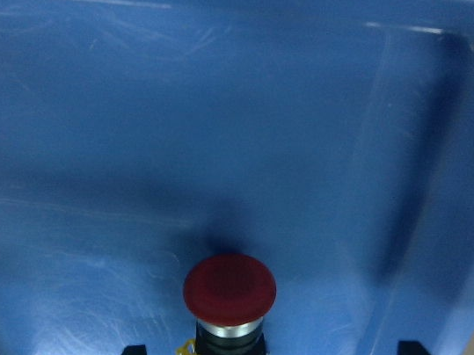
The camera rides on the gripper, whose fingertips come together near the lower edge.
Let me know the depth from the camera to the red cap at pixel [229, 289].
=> I'd say 6.6 in.
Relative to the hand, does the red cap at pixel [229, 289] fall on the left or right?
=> Left, judging by the image.
